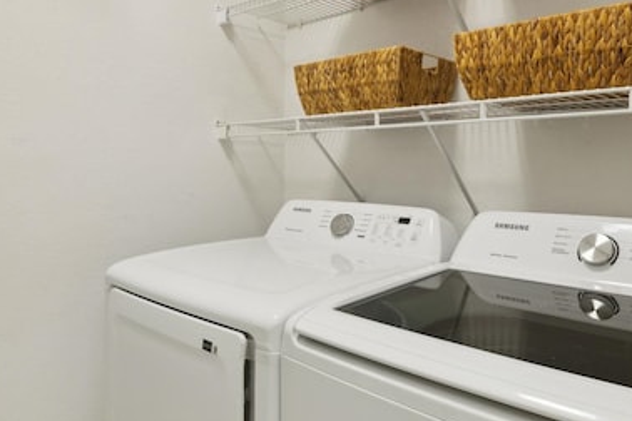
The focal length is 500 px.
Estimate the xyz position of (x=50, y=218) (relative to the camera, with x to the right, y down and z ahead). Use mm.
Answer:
(-752, 19, 1428)

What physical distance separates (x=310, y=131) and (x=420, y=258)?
23.3 inches

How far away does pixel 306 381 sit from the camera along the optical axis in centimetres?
85

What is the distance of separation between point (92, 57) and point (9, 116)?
11.7 inches

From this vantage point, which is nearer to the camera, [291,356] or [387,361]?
[387,361]

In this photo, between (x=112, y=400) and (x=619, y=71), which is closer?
(x=619, y=71)

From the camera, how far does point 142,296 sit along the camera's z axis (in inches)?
47.7

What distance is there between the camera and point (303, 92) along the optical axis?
1547 millimetres

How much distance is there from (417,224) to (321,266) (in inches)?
12.1

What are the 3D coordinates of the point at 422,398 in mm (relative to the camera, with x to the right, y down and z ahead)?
(146, 256, 689)

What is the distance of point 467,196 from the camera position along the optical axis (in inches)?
58.2

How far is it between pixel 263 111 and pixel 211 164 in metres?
0.33

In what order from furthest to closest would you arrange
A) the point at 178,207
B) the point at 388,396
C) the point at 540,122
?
the point at 178,207 → the point at 540,122 → the point at 388,396

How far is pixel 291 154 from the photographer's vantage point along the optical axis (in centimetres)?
204

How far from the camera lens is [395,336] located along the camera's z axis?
0.78m

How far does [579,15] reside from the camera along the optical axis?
98 centimetres

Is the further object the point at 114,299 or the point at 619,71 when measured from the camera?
the point at 114,299

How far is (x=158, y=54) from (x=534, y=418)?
151 centimetres

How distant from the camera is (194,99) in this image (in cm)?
174

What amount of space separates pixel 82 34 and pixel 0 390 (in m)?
1.02

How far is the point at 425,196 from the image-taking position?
1624 mm

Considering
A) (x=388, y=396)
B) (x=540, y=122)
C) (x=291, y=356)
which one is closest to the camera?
(x=388, y=396)

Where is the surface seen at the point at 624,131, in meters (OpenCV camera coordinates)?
(0.78, -0.20, 1.22)
